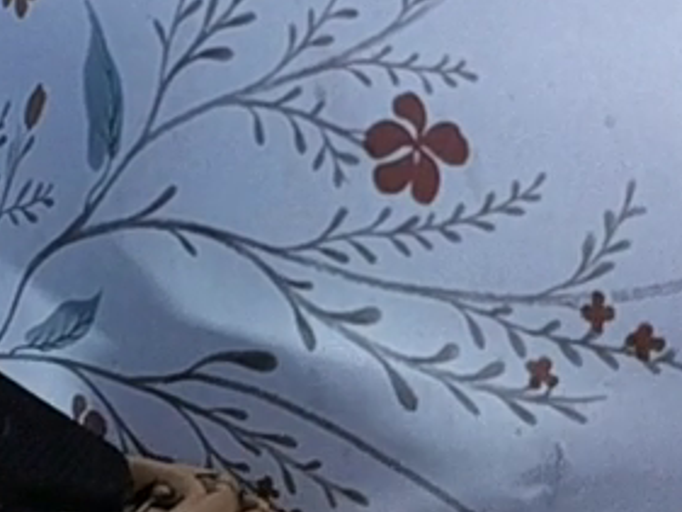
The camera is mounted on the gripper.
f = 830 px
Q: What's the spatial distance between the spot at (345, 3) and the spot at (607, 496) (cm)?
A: 7.1
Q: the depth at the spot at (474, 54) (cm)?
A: 9.8
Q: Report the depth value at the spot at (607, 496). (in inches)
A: 3.5
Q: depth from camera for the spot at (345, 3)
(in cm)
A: 10.9
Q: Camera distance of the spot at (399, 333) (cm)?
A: 10.6
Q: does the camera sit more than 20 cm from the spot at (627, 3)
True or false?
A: False
